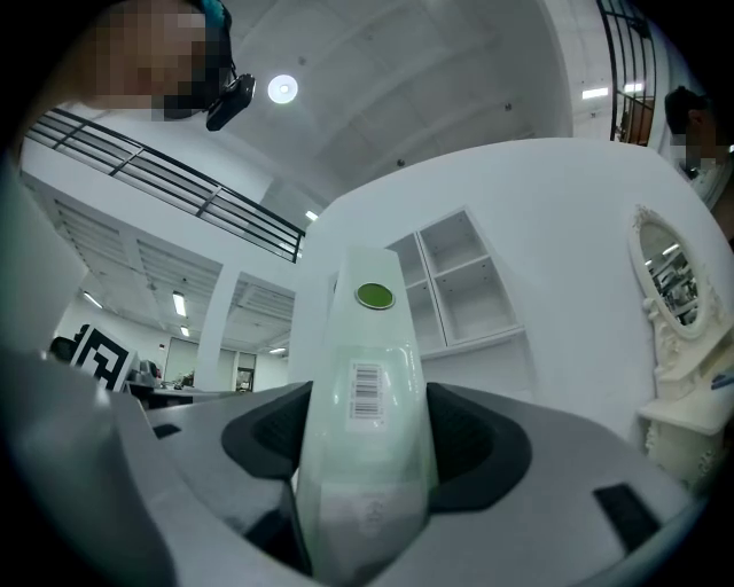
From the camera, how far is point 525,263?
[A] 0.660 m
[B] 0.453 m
[A] 0.660 m
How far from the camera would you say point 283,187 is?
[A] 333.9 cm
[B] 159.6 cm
[A] 333.9 cm
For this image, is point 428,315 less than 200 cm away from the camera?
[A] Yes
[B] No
[A] Yes
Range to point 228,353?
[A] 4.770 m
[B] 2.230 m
[A] 4.770 m
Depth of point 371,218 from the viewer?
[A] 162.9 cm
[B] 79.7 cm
[A] 162.9 cm
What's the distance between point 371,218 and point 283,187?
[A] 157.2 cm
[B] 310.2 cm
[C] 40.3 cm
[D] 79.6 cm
[B] 310.2 cm
